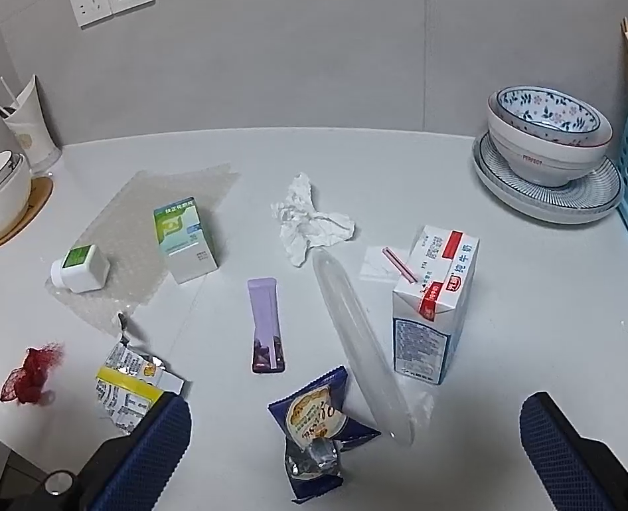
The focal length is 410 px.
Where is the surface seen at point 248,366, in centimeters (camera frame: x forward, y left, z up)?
(34.3, 5.8, -9.5)

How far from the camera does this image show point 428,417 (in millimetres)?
286

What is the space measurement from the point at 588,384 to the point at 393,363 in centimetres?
17.1

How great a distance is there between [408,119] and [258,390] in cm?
41.5

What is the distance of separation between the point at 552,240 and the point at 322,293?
25.2cm

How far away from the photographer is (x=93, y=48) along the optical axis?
1.868 ft

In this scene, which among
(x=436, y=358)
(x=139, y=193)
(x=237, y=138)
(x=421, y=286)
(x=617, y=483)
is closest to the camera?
(x=617, y=483)

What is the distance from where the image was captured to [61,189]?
63.2cm

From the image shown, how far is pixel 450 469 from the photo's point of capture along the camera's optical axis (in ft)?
0.837

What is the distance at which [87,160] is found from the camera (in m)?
0.684

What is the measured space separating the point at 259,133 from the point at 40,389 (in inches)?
18.35

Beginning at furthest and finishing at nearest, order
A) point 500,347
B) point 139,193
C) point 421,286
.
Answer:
point 139,193 → point 500,347 → point 421,286

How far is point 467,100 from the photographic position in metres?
0.495

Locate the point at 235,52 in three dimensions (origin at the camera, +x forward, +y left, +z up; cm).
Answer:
(53.5, 11.9, 29.2)

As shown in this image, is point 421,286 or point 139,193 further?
point 139,193

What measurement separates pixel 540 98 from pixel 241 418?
50.3cm

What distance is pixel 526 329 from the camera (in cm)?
32.2

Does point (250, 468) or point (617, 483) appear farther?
point (250, 468)

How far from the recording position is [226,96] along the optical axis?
0.596m

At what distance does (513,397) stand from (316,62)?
47.1cm

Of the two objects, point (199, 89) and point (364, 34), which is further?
point (199, 89)

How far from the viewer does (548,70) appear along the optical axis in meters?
0.422

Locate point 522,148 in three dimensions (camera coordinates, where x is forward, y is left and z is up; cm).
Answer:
(37.8, -21.3, 11.5)
